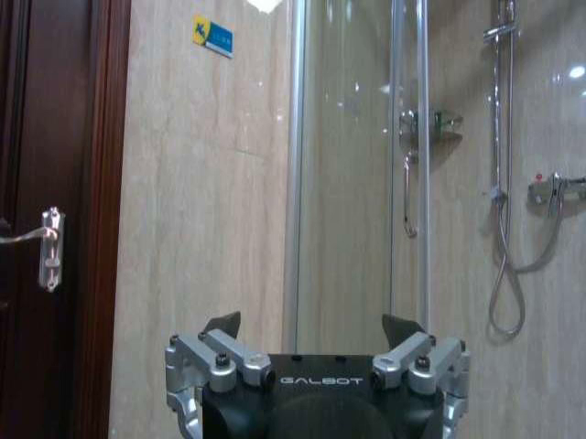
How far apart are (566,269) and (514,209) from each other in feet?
0.791

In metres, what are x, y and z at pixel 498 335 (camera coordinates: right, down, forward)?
(0.854, 0.366, 1.250)

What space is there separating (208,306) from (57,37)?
2.073ft

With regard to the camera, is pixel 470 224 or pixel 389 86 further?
pixel 470 224

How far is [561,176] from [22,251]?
1.738 meters

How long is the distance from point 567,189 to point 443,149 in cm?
52.4

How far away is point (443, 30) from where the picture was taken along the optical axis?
5.052 ft

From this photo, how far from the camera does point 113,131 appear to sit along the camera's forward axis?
70.3 cm

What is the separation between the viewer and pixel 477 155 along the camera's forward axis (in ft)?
4.524

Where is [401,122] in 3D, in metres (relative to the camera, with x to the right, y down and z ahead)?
(0.265, -0.188, 0.755)

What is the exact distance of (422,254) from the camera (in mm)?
707

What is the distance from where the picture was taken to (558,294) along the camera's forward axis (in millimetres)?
1122

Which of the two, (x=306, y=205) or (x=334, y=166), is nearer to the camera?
(x=334, y=166)

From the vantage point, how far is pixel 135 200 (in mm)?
744

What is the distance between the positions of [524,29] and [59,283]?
179.8cm

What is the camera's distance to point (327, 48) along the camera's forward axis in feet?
3.288

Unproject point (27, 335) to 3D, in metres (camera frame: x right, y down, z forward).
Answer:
(-0.624, 0.201, 0.685)

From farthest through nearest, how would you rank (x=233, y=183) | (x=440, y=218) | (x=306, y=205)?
(x=440, y=218)
(x=306, y=205)
(x=233, y=183)

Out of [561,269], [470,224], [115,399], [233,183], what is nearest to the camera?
[115,399]

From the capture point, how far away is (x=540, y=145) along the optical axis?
3.953 ft

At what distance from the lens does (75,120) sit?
74.7 cm

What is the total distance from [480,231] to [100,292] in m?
1.445

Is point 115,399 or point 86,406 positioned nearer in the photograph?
point 86,406
